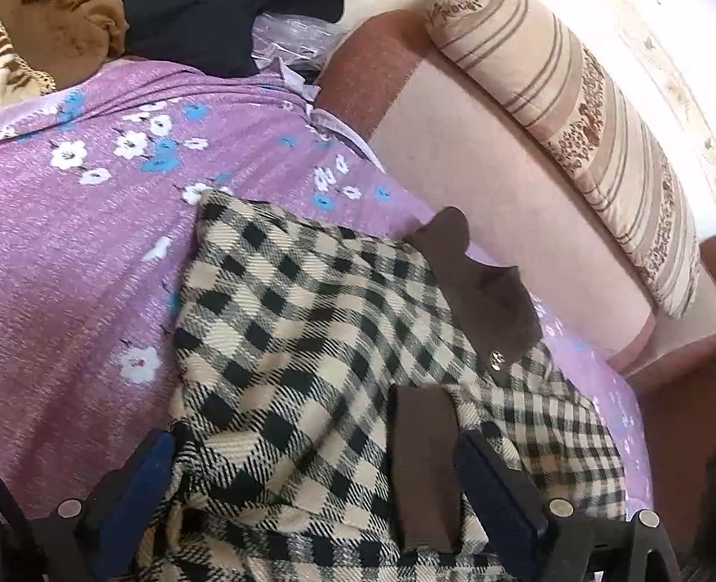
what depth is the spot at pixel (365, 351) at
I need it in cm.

18.0 cm

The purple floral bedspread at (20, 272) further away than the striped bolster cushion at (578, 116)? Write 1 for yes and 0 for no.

0

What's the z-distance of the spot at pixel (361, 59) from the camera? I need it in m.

0.406 m

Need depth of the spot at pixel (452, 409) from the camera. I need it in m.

0.204 m

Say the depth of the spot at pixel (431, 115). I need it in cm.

42.3 cm

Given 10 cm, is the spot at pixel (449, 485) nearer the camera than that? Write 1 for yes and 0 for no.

0

